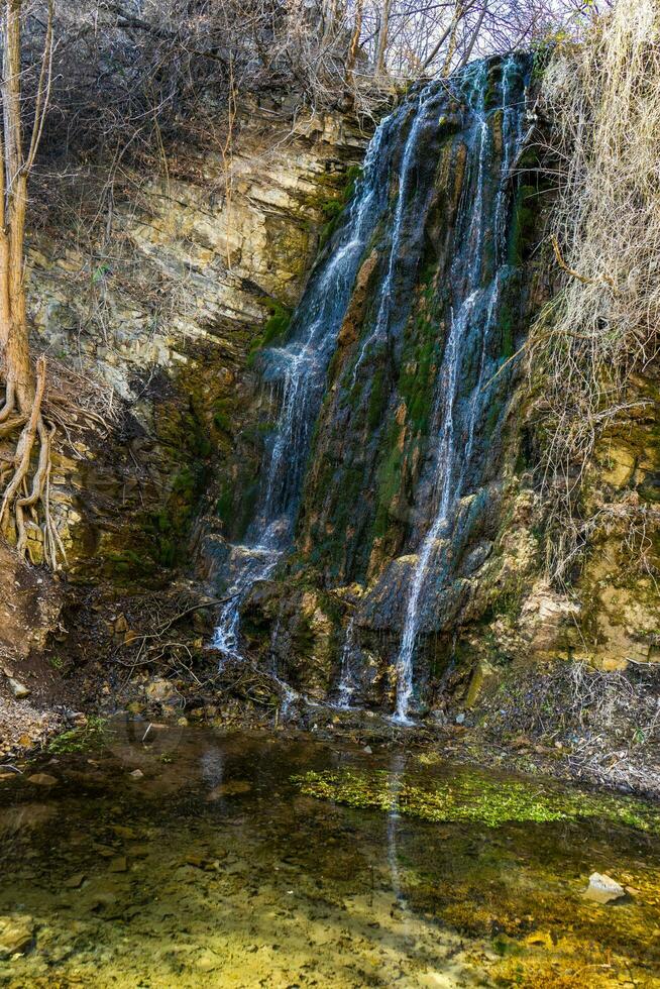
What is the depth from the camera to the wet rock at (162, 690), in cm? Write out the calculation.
Edge pixels: (144, 690), (175, 690)
Real span across the view ≈ 29.3 cm
Span in pixels = 175 − 144 = 31 px
Focal length ≈ 660 px
Depth = focal length × real span ÷ span in pixels = 660 × 29.3 ÷ 31 = 623.8 cm
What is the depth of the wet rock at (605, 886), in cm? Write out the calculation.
Edge pixels: (587, 881), (625, 895)
Real span across the view ≈ 20.1 cm
Span in pixels = √((625 − 587)² + (895 − 881)²) = 40 px
Depth = focal length × real span ÷ span in pixels = 660 × 20.1 ÷ 40 = 331.7 cm
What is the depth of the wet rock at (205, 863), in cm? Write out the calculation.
Edge pixels: (184, 860), (223, 867)
Real span across the view ≈ 20.5 cm
Span in pixels = √((223 − 184)² + (867 − 860)²) = 40 px
Depth = focal length × real span ÷ span in pixels = 660 × 20.5 ÷ 40 = 338.2 cm
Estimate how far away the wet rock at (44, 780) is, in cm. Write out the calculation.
Edge pixels: (28, 777), (56, 782)
Real span across the view ≈ 18.8 cm
Span in pixels = √((56 − 28)² + (782 − 777)²) = 28 px
Depth = focal length × real span ÷ span in pixels = 660 × 18.8 ÷ 28 = 443.1 cm
